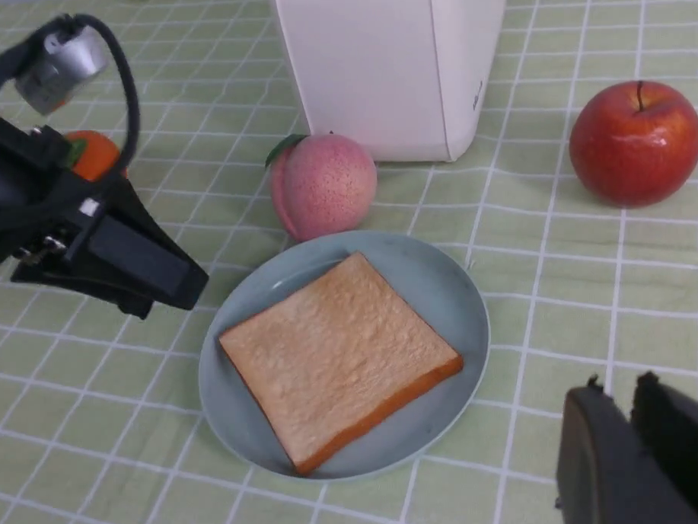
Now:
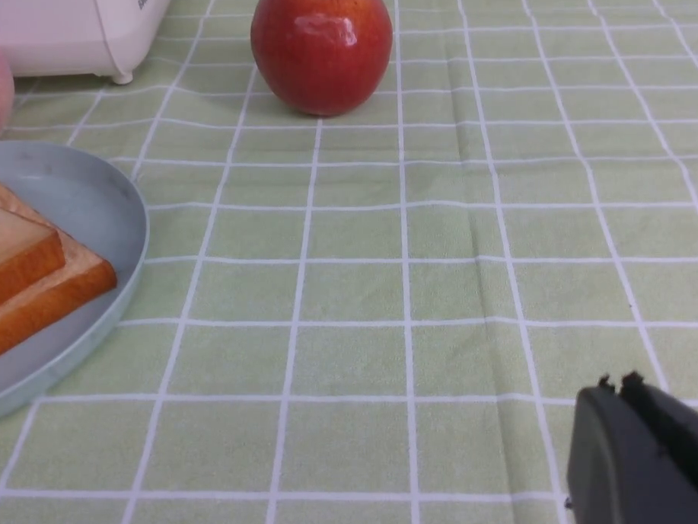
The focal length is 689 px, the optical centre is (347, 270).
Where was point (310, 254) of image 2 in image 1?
[616, 356]
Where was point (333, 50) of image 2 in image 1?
[646, 167]
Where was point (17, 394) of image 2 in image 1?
[409, 456]
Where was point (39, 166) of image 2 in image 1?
[397, 251]
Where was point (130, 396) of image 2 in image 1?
[481, 465]
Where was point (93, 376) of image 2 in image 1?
[453, 444]
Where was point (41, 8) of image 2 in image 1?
[399, 119]
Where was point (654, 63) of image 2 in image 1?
out of view
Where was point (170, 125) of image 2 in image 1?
[492, 209]
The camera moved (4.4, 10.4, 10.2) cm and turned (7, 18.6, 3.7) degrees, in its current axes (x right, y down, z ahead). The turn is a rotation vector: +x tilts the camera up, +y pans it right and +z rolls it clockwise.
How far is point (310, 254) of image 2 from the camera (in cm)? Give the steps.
Same point in image 1: (616, 356)
Lens distortion: small
With the camera's turn undone = (616, 356) rotated by (-7, -18.6, -3.7) degrees = (390, 425)
Parallax in y = 425 - 254 = 171 px
Pixels from centre = 425 - 270 = 155 px
Depth = (focal length * move down - pixels from centre * move ahead) / parallax = (689 * 10.4 - 155 * 10.2) / 171 = (7165.6 - 1581) / 171 = 5584.6 / 171 = 32.7 cm
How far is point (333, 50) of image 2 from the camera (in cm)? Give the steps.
Same point in image 1: (646, 167)
Lens distortion: small
With the camera's turn undone = (646, 167) rotated by (-7, -18.6, -3.7) degrees = (400, 247)
Parallax in y = 247 - 50 = 197 px
Pixels from centre = 247 - 270 = -23 px
Depth = (focal length * move down - pixels from centre * move ahead) / parallax = (689 * 10.4 - (-23) * 10.2) / 197 = (7165.6 - (-234.6)) / 197 = 7400.2 / 197 = 37.6 cm
